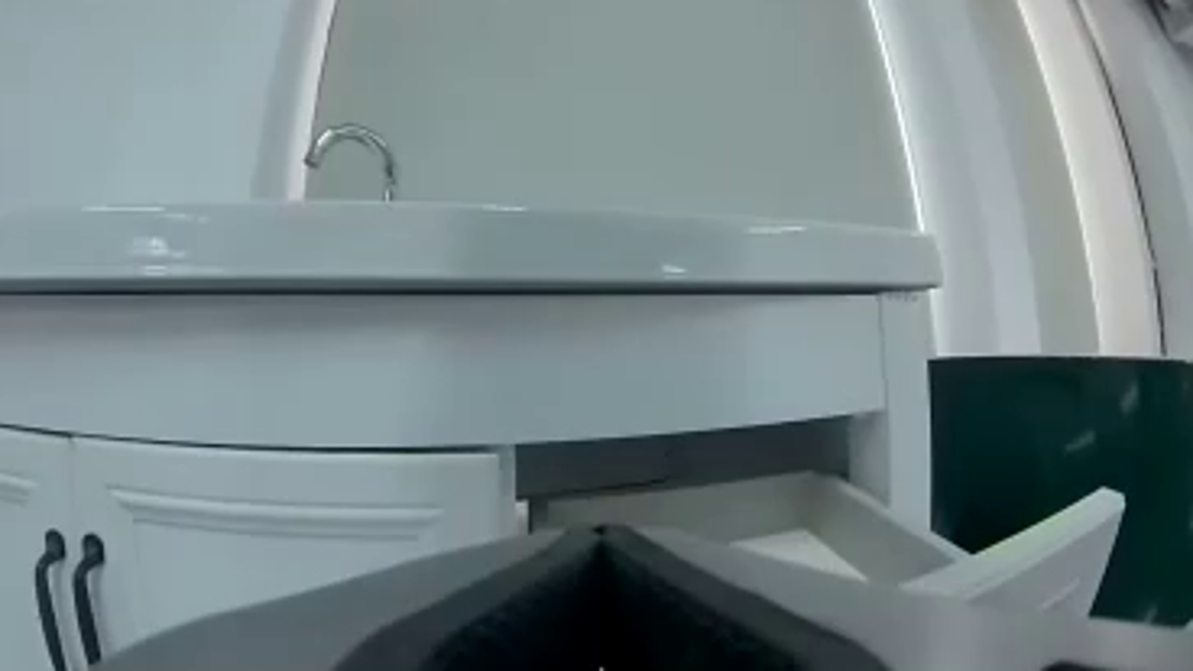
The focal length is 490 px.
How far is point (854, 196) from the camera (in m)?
1.189
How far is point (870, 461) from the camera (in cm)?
35.7
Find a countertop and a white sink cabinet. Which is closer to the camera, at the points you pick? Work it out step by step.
Countertop: pixel (377, 247), depth ≈ 26.0 cm
White sink cabinet: pixel (183, 481), depth ≈ 23.5 cm
Depths: 23.5 < 26.0
Closer to the camera: white sink cabinet
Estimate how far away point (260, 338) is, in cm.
25.7
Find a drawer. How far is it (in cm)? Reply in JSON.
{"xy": [860, 526], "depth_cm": 33.8}
